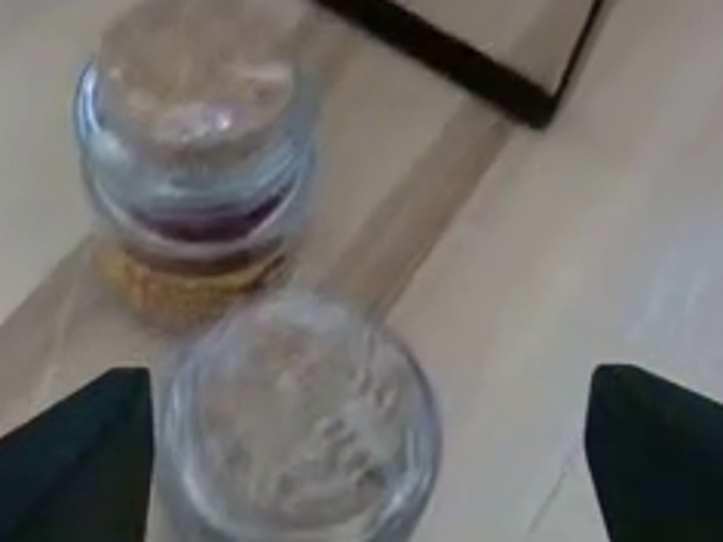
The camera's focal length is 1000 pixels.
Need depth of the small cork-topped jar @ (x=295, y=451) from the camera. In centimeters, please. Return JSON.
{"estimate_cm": 12.5}

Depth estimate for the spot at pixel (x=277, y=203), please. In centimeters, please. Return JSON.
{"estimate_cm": 16.2}

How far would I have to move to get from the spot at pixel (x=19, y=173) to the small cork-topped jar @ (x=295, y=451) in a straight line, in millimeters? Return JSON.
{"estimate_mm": 112}

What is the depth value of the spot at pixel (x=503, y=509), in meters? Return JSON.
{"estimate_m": 0.184}

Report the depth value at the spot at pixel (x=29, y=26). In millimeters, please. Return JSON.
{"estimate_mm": 224}

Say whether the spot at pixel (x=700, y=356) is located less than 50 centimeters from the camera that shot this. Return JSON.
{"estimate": true}

